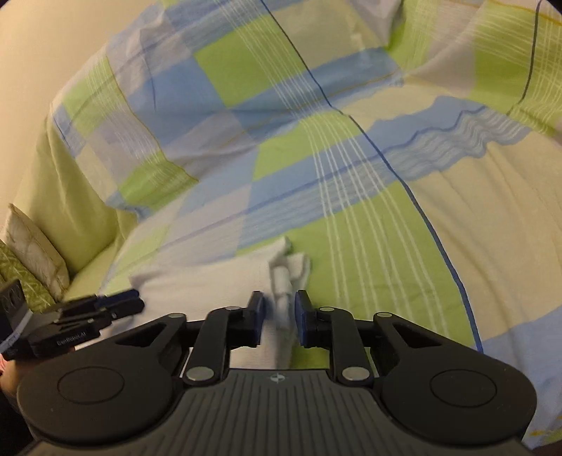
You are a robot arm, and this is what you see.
Query: How far from the camera would you say pixel [241, 276] is in meters? No need to be exact.
Result: 0.18 m
Query: how far away is pixel [436, 121] from the camera in this shot
Use meters. No need to be exact.
Result: 0.23 m
Query: How much distance separates the camera from pixel [308, 206] in meters? No need to be exact.
Result: 0.26 m
Query: What's the camera depth reading for pixel [67, 329] in meters? No need to be exact.
Result: 0.18 m
